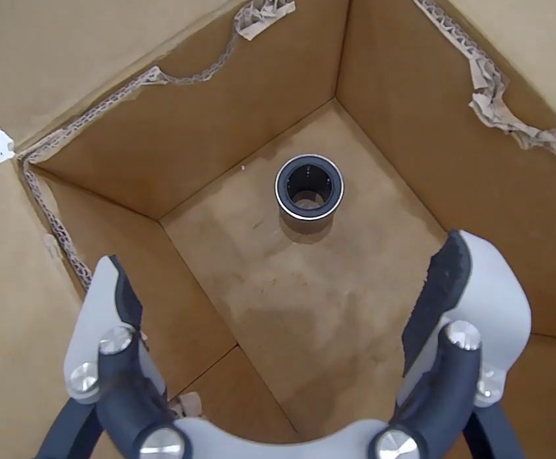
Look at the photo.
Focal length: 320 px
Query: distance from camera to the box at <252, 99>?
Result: I'd say 23.6 cm.
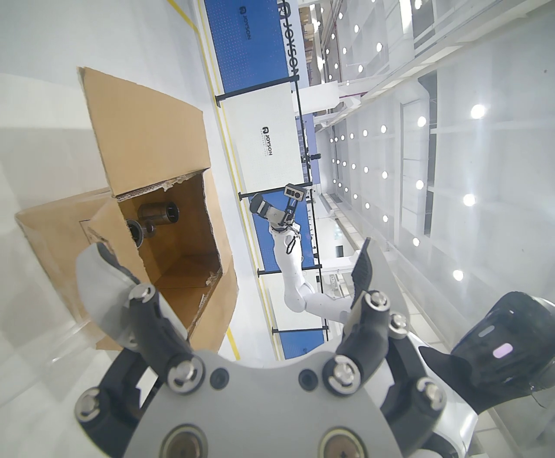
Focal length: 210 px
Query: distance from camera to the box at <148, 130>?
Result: I'd say 25.2 cm.
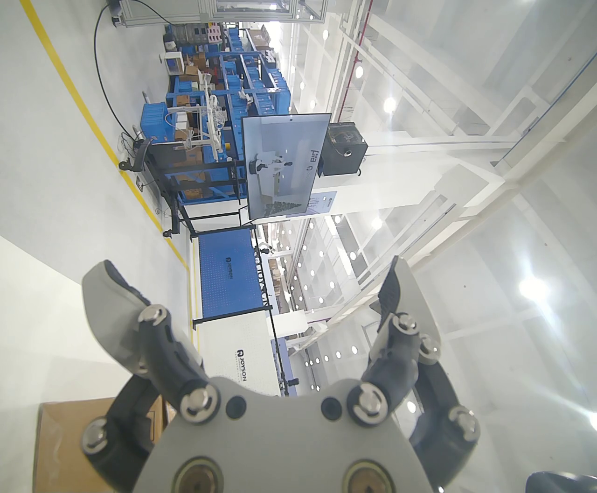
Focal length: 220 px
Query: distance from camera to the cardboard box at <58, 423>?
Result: I'd say 24.6 cm.
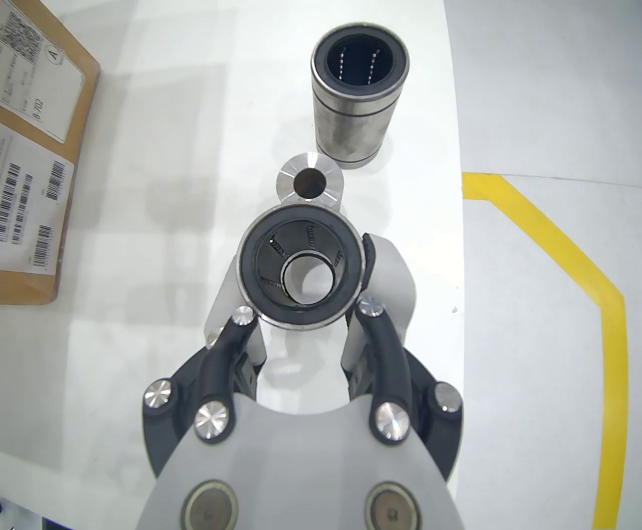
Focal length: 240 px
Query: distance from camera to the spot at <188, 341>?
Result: I'd say 17.7 cm.
